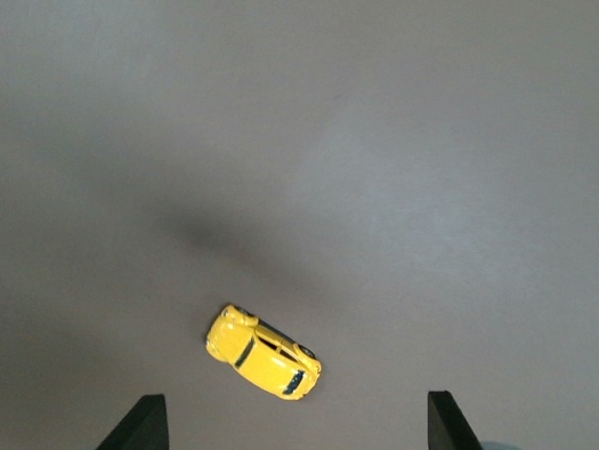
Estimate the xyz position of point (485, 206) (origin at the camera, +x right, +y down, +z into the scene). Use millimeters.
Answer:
(163, -17, 378)

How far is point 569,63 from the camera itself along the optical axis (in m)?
0.363

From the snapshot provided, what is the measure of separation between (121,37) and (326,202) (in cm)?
22.5

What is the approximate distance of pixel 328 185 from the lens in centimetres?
39.0

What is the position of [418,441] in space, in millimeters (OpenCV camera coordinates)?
(110, 201, 396)

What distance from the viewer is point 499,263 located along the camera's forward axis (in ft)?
1.253

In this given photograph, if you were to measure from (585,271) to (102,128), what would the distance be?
0.445m

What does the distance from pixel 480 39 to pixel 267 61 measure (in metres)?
0.182

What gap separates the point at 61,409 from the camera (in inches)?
16.44

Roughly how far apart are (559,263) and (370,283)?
16.9 cm

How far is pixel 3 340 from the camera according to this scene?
0.415m

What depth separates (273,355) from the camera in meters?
0.367

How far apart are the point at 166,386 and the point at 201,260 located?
0.123 m

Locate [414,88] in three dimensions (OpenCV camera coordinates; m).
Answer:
(0.099, -0.117, 0.374)

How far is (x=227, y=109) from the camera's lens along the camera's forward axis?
0.388m

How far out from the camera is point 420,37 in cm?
37.1

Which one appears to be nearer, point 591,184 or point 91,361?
point 591,184

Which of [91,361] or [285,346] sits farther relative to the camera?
[91,361]

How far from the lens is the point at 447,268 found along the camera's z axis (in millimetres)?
387

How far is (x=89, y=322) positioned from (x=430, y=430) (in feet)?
1.177
